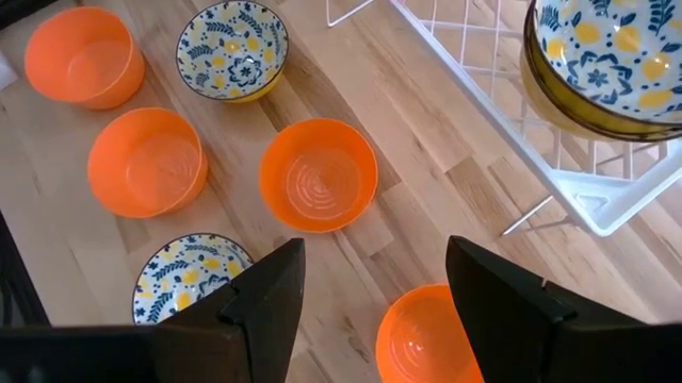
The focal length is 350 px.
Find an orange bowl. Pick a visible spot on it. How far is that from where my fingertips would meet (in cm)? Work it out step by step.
Where the fingertips would meet: at (382, 252), depth ~ 10.9 cm
Orange bowl: at (318, 168), depth ~ 39.5 cm
Ahead = object depth - fingertip depth = 39.5 - 10.9 = 28.6 cm
Right of the fingertips ~ -4.5 cm
Down from the fingertips ~ -4.6 cm
Distance = sqrt(ahead**2 + right**2 + down**2) = sqrt(28.6**2 + (-4.5)**2 + (-4.6)**2) = 29.3 cm
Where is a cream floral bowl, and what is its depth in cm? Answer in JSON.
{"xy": [610, 42], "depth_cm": 23.0}
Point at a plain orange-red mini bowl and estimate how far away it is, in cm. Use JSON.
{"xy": [424, 354], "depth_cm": 35.4}
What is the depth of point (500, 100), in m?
0.41
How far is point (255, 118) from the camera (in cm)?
41.6
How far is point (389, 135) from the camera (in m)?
0.41
